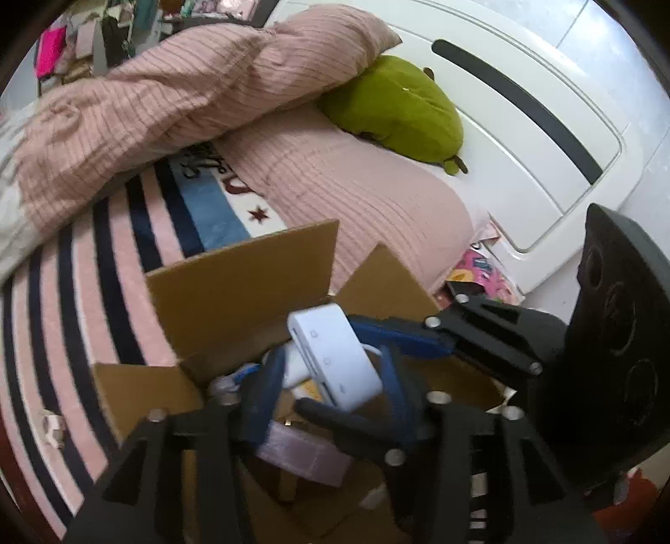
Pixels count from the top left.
The camera sees the spot at pixel (217, 88) at a depth of 250 mm.
Relative to the spot at pixel (460, 383), the spot at pixel (493, 165) is further back by 325 mm.
Between the spot at pixel (519, 220) and the spot at pixel (240, 343), the one that lies farther from the camera is the spot at pixel (519, 220).
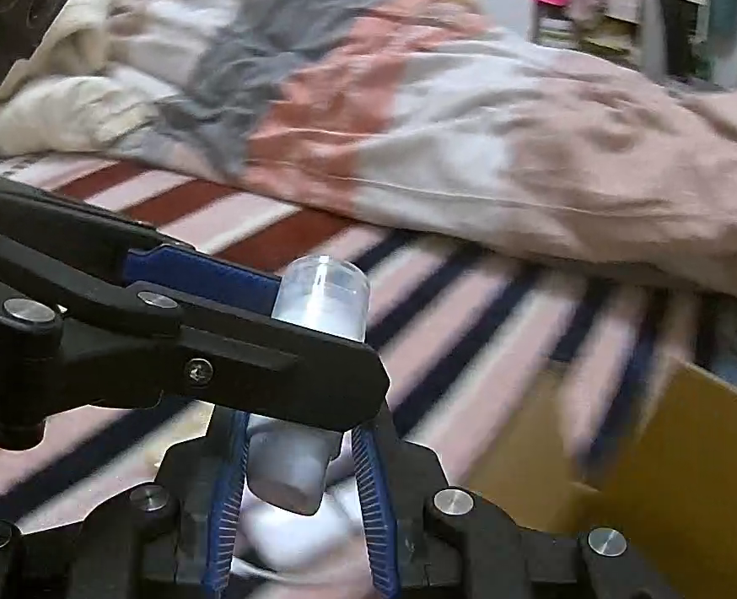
The camera sees the spot at pixel (244, 364) at a depth of 76 mm.
Relative to the spot at pixel (617, 283), the spot at pixel (216, 51) is further back by 146 mm.
Between the spot at pixel (486, 256) and the spot at pixel (513, 341), the one that lies farther from the camera is the spot at pixel (486, 256).
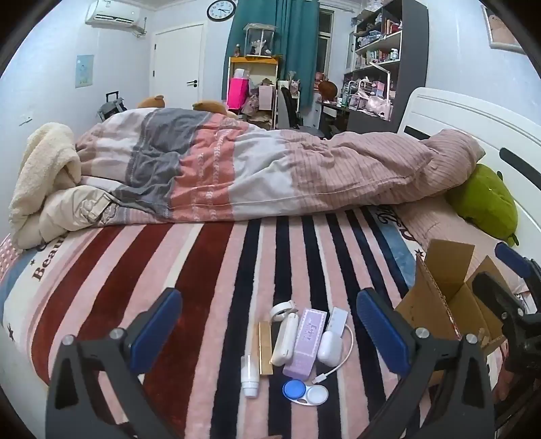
The camera sees the spot at pixel (155, 115) at a depth of 514 mm.
Relative to the spot at pixel (368, 364), the spot at pixel (188, 74) is further back by 1967 mm.
Between the spot at pixel (139, 290) and the spot at pixel (109, 175), the one that lies farther from the camera is the spot at pixel (109, 175).
